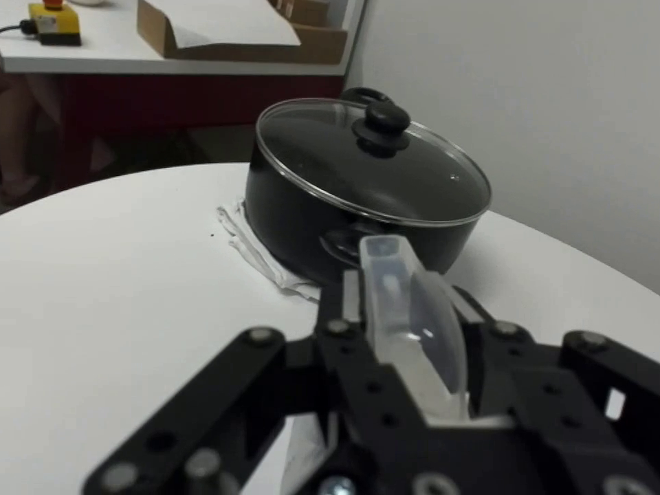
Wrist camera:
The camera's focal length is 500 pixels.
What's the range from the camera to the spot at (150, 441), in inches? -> 3.4 inches.
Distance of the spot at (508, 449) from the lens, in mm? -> 93 millimeters.
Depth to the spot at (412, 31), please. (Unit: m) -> 1.034 meters.
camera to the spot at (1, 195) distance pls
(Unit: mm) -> 1390 millimeters.
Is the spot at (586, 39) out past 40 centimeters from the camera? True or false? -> True.
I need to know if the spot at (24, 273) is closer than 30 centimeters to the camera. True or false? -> False.
